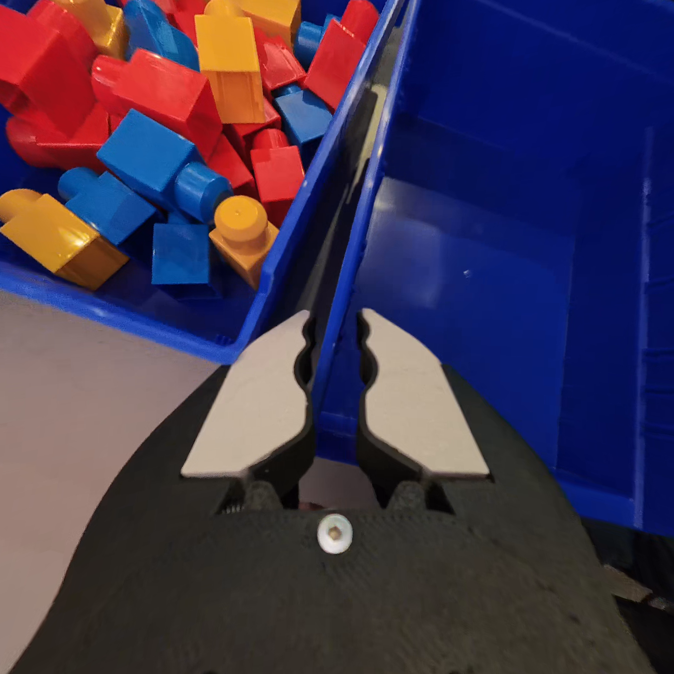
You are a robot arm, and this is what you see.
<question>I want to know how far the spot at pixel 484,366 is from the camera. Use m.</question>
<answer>0.218m</answer>
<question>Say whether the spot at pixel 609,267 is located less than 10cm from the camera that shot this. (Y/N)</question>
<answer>N</answer>
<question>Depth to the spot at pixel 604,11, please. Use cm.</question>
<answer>16.9cm</answer>
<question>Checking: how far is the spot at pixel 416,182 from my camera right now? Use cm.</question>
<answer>23.7cm</answer>
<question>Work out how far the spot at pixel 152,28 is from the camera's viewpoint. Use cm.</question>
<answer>16.4cm</answer>
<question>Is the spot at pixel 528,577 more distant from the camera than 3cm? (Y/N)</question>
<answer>Y</answer>
